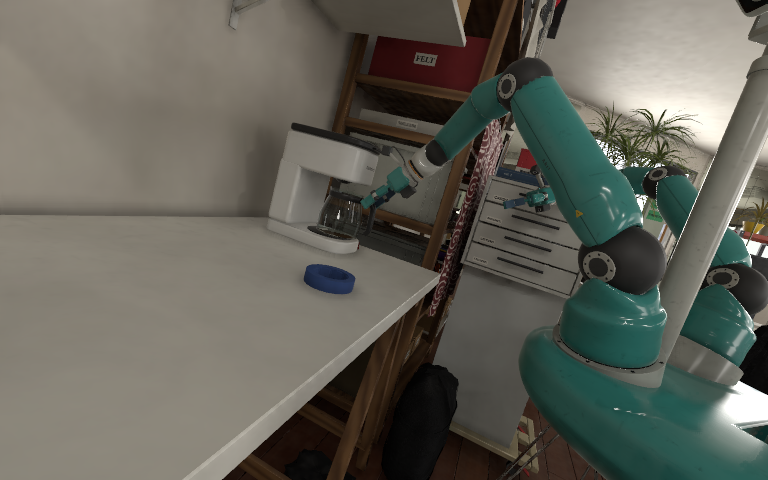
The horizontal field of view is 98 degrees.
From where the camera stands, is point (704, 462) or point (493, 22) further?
point (493, 22)

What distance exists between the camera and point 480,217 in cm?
134.3

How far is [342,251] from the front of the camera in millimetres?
945

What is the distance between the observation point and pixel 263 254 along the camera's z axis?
29.39 inches

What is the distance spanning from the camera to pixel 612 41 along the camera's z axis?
3294 millimetres

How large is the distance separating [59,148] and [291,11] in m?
0.725

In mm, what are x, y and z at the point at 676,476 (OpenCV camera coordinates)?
(311, 251, 359)

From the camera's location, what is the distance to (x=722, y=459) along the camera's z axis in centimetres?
36.0

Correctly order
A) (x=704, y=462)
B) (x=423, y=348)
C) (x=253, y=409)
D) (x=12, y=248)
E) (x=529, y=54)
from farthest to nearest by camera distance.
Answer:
(x=423, y=348) > (x=529, y=54) > (x=12, y=248) > (x=704, y=462) > (x=253, y=409)

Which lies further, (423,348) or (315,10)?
(423,348)

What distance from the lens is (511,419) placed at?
141.7cm

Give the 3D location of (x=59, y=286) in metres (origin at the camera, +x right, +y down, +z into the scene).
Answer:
(-0.385, 0.055, 0.400)

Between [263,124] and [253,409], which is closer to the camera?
[253,409]

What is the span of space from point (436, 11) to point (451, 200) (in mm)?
575

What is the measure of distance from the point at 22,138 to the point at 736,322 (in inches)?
51.08

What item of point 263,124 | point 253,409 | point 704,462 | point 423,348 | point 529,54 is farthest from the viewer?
point 423,348

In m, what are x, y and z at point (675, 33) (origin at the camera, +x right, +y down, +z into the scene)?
(2.529, -1.791, 2.928)

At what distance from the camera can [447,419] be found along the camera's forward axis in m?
1.118

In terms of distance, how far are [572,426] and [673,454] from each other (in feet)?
0.354

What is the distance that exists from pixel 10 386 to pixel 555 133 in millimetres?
673

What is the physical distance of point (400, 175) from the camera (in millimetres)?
874

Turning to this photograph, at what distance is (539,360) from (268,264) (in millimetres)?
527

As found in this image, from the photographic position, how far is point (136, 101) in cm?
70.8
